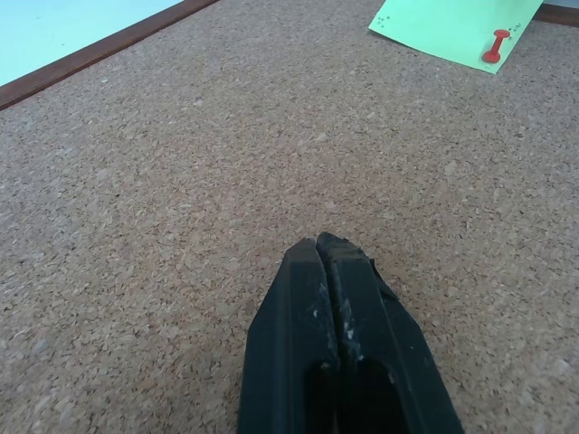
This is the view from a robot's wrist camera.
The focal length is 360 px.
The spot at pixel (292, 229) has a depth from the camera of 115 millimeters.
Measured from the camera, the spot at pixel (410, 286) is 101 millimeters away.
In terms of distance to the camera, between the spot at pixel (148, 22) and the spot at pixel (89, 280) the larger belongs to the spot at pixel (148, 22).
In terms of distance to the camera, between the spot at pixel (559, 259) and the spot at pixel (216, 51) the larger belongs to the spot at pixel (216, 51).
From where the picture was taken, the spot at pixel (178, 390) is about 88 millimeters away.
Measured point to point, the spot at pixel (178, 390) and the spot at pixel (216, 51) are 168 millimeters apart.
